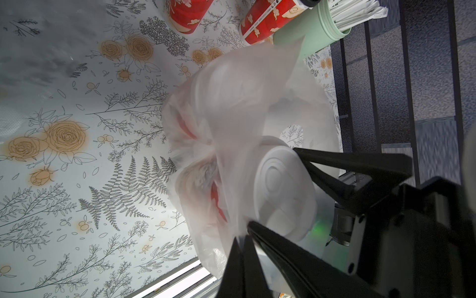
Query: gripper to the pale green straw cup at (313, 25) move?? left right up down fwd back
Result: 162 millimetres to the right / 148 millimetres up / 382 millimetres forward
